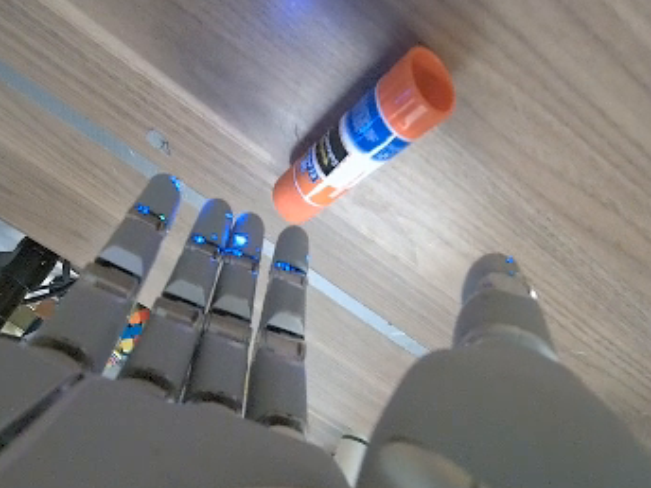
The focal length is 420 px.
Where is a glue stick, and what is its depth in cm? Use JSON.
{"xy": [362, 135], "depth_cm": 17.6}
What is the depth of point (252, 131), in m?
0.231
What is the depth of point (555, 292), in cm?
24.3
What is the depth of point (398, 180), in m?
0.221
